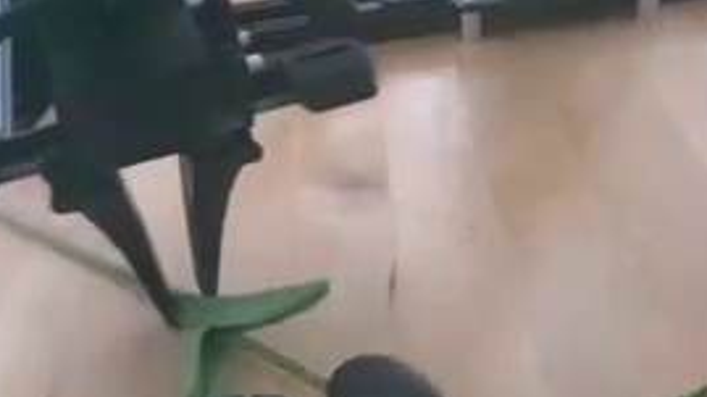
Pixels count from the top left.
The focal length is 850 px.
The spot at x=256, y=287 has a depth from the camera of 15 inches.
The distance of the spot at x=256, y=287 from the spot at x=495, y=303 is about 4 inches.
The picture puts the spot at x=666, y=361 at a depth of 12 inches.
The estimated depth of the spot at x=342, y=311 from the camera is 14 inches.
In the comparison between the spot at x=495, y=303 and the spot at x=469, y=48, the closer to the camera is the spot at x=495, y=303.
